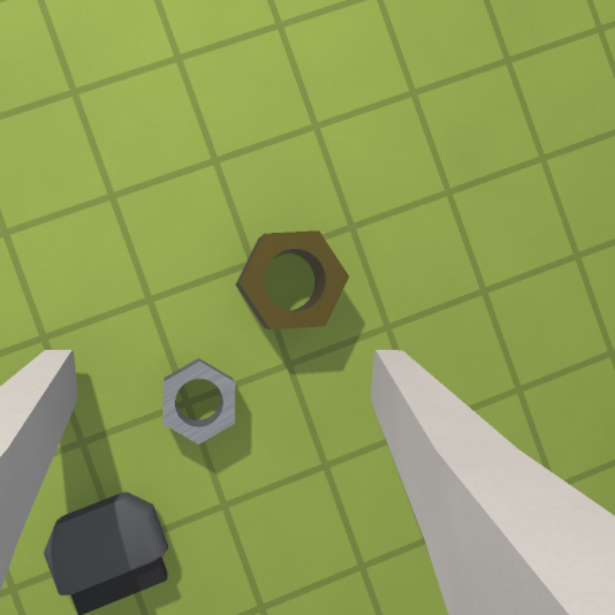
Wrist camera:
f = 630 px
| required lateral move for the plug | Left. |
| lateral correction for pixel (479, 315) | Right. |
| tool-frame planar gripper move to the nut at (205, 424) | Left 0.005 m, down 0.012 m. |
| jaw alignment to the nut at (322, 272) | Right 0.027 m, up 0.026 m. |
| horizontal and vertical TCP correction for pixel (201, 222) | Left 0.007 m, up 0.037 m. |
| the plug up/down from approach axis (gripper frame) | Down 0.041 m. |
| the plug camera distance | 0.166 m. |
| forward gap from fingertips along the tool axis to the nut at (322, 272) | 0.008 m. |
